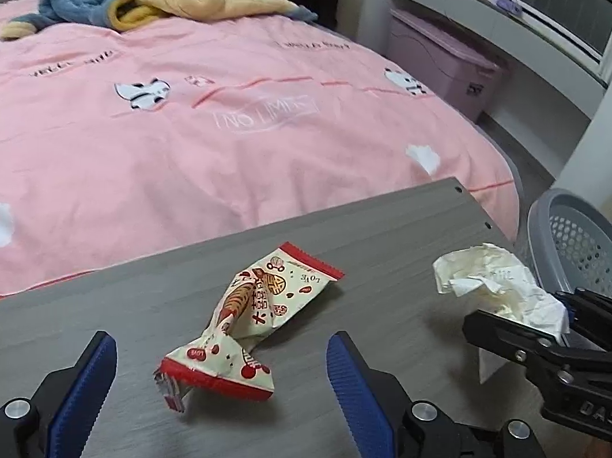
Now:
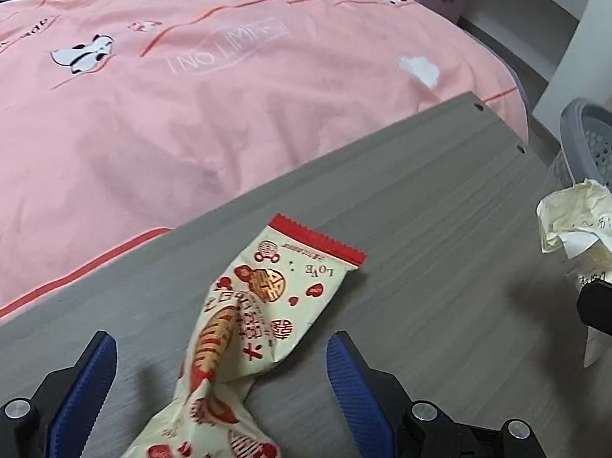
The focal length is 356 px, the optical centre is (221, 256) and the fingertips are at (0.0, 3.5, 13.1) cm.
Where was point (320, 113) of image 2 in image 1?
[331, 182]
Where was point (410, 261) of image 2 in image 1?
[377, 287]
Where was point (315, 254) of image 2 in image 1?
[309, 269]
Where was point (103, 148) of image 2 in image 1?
[153, 176]
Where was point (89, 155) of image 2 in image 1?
[141, 179]
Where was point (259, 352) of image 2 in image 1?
[263, 319]
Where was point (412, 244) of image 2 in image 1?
[380, 276]
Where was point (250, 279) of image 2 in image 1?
[262, 277]
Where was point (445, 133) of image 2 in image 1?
[426, 205]
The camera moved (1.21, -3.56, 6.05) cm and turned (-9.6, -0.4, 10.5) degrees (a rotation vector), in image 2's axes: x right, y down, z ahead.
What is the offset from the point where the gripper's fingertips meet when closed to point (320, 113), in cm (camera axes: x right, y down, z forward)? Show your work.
Same point in image 1: (331, 182)
Lens distortion: too large to triangulate
Depth by eye ≈ 30.2 cm
Right of the camera ≈ 9.2 cm
Down from the camera ≈ -13.2 cm
From the fingertips = (right, down, depth) - fingertips = (9.2, -13.2, 30.2) - (0.0, 3.5, 13.1) = (9.2, -16.7, 17.1) cm
Between the fingers? no
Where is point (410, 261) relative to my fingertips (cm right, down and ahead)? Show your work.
Same point in image 1: (377, 287)
Lens distortion: noticeable, but triangulation still works here
Corrected for the turn = (377, 287) rotated by (9.6, 0.4, -10.5) degrees = (379, 198)
Shift in y = 198 - 261 = -63 px
Pixels from centre = 198 - 256 = -58 px
Depth = (focal length × move down - pixels from centre × move ahead) / shift = (356 × (-3.56) - (-58) × 6.05) / (-63) = (-1267.36 - (-350.9)) / (-63) = -916.46 / (-63) = 14.5 cm
Right of the camera ≈ 8.5 cm
Down from the camera ≈ 0.2 cm
From the fingertips = (right, down, depth) - fingertips = (8.5, 0.2, 14.5) - (0.0, 3.5, 13.1) = (8.5, -3.3, 1.4) cm
Between the fingers? no
